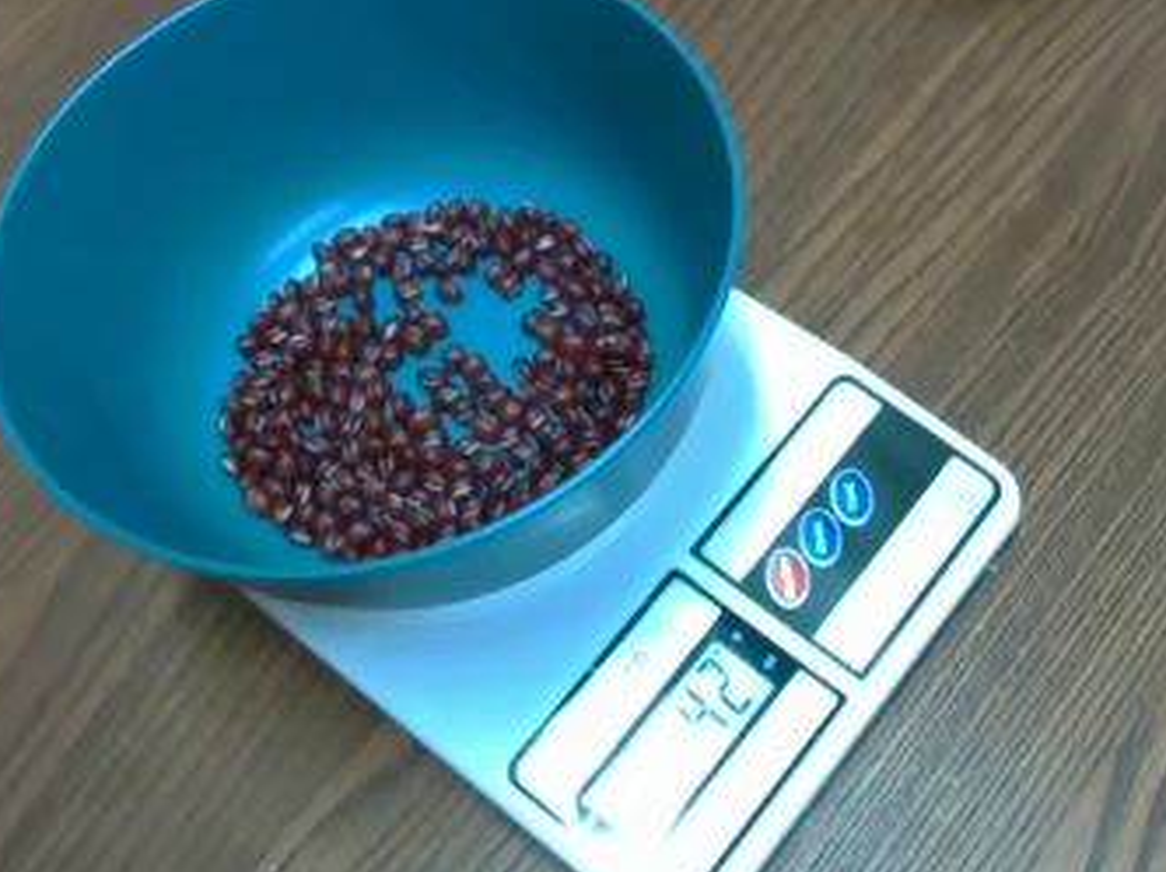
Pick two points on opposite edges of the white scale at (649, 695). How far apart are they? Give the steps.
True span: about 15.1 cm
Edge pixels: (470, 780), (831, 347)
Span in pixels = sqrt((831 - 470)^2 + (780 - 347)^2) = 564 px
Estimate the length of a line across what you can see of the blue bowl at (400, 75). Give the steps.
True span: about 16.0 cm
Edge pixels: (29, 151), (690, 372)
Span in pixels = sqrt((690 - 29)^2 + (372 - 151)^2) = 697 px
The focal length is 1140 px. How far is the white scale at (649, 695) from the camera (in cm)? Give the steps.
Depth = focal length * true span / span in pixels = 1140 * 15.1 / 564 = 30.5 cm
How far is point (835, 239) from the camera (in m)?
0.360
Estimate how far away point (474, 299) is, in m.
0.308
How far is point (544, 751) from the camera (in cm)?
28.0
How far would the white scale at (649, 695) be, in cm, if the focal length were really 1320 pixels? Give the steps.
Depth = focal length * true span / span in pixels = 1320 * 15.1 / 564 = 35.3 cm
